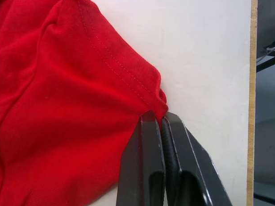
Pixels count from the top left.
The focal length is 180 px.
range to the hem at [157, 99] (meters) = 0.10
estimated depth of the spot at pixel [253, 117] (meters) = 0.10
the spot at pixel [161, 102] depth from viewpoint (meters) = 0.10
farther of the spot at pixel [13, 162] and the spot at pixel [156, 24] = spot at pixel [156, 24]
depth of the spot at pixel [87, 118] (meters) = 0.10
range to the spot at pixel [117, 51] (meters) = 0.11
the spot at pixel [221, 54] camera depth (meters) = 0.11
